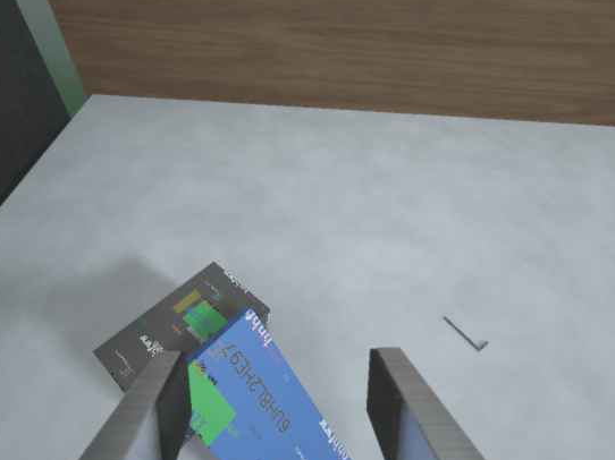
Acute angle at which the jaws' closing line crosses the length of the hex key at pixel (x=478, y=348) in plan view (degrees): 57 degrees
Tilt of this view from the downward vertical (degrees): 43 degrees
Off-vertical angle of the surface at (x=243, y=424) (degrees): 46 degrees
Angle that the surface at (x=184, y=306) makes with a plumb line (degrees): 90 degrees
